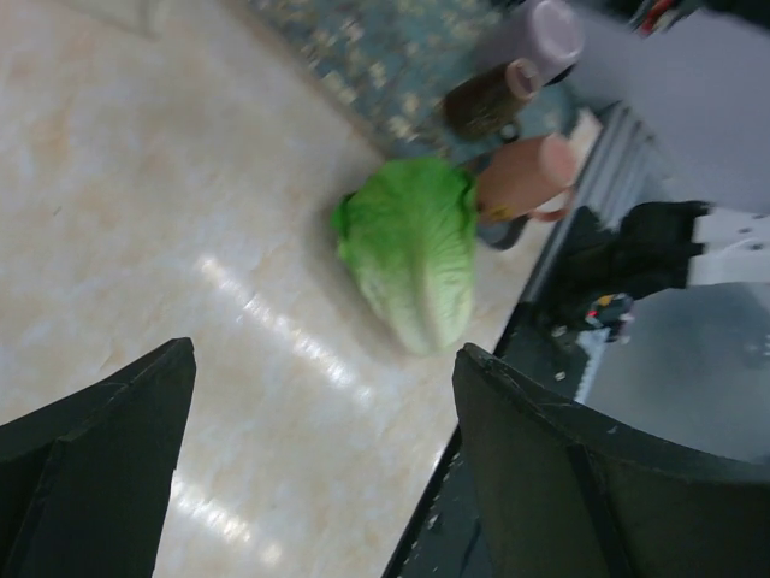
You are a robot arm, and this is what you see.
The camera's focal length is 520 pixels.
Q: how far left or right do the fingers have to go to be in line with the lettuce located at 412,248
A) 8 cm to the right
B) 8 cm to the left
A: A) 8 cm to the right
Q: The lettuce located at 412,248: still ahead of the fingertips after they advance 9 cm in the direction they face?
A) No
B) Yes
A: B) Yes
